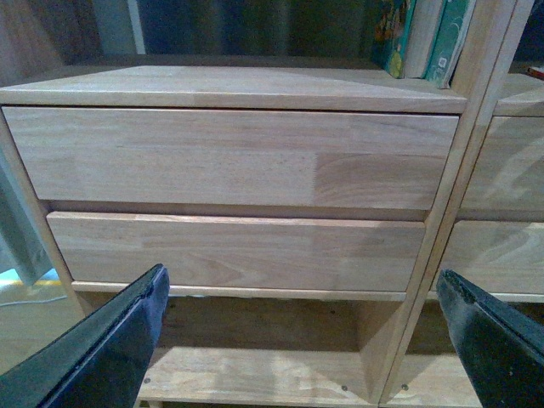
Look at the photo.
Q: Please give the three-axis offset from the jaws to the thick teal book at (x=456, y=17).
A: Roughly 8.1 inches to the right, 2.6 inches up and 14.6 inches forward.
